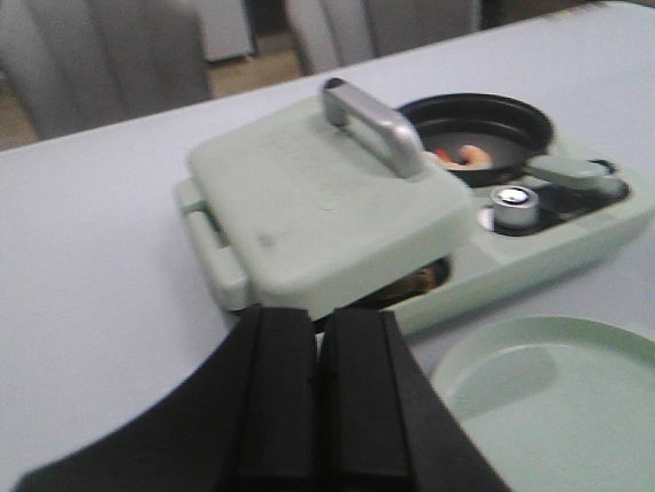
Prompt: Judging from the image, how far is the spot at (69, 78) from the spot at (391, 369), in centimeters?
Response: 153.9

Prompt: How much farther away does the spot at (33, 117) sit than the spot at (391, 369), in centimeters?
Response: 126.3

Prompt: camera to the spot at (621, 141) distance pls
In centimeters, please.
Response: 65.1

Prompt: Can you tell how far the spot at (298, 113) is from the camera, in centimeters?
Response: 52.8

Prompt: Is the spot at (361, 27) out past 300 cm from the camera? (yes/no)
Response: no

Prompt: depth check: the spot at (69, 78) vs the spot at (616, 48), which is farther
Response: spot at (69, 78)

